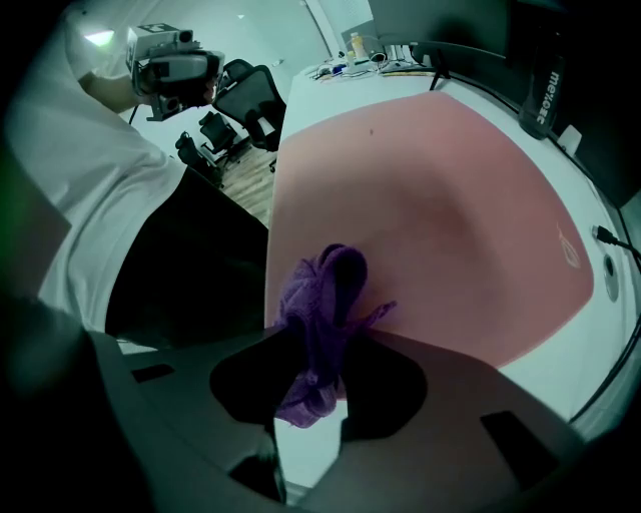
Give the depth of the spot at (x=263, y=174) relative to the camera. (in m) About 1.67 metres
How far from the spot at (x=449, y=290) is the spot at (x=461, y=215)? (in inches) About 3 inches
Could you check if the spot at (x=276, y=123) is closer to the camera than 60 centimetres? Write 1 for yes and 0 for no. 0
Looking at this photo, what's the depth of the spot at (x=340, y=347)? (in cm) About 8 centimetres
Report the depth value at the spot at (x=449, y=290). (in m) About 0.10 metres
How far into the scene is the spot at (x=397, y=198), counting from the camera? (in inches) About 6 inches
